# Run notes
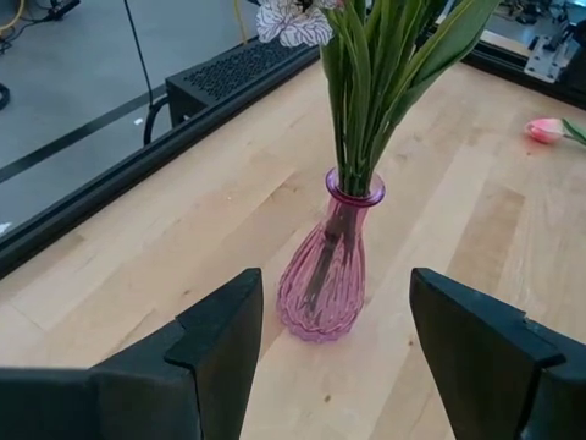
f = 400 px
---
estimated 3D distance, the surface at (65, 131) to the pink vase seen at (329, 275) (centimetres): 194
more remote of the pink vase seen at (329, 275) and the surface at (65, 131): surface at (65, 131)
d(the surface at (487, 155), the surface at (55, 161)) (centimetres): 174
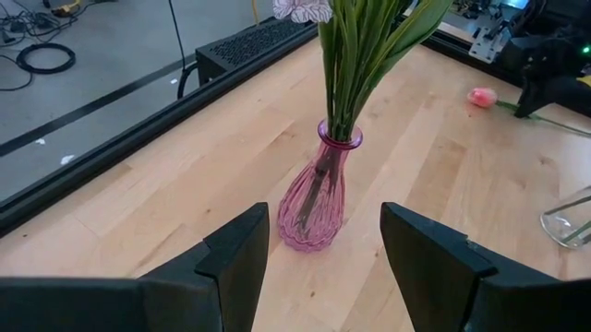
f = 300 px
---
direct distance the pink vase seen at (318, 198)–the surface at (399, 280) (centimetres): 18
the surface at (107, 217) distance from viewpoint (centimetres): 31
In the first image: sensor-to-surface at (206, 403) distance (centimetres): 6
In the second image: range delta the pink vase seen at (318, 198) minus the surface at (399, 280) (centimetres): 18
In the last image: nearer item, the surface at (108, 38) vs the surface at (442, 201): surface at (442, 201)
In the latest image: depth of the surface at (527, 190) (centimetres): 44
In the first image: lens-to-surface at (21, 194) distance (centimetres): 156
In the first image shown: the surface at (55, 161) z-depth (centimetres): 170
